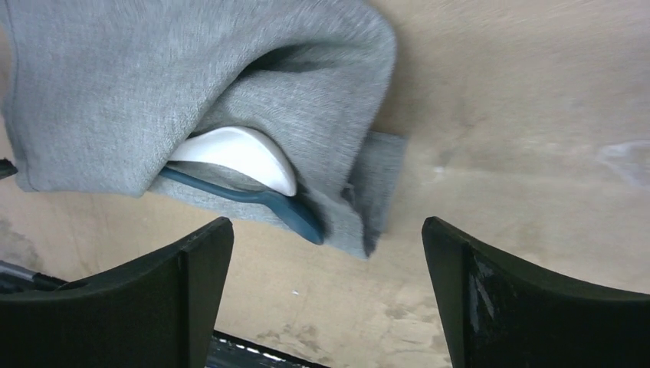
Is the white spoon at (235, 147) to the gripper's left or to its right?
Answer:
left
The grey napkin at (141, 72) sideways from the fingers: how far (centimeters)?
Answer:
10.3 cm to the left
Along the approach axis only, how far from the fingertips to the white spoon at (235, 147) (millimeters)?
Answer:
50 mm
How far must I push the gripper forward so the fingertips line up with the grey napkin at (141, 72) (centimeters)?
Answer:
8.3 cm
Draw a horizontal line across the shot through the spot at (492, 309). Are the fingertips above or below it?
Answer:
above
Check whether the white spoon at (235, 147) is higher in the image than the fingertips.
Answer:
yes
